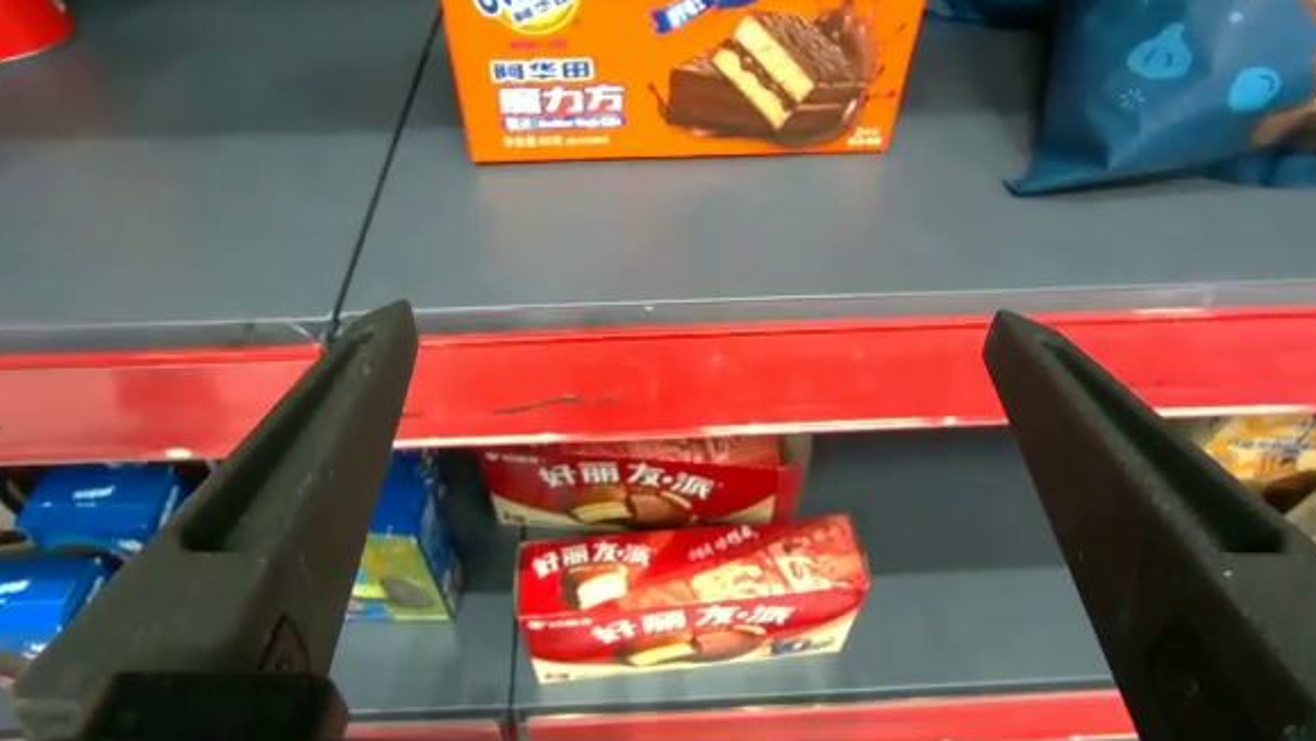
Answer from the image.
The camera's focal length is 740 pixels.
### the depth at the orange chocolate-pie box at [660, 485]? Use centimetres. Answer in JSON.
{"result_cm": 58.6}

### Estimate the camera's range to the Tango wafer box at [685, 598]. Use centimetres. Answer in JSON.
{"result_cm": 49.6}

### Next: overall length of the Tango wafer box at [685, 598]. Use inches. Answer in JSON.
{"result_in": 9.2}

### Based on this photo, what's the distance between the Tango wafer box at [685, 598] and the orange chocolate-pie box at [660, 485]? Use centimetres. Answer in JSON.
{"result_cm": 11.0}

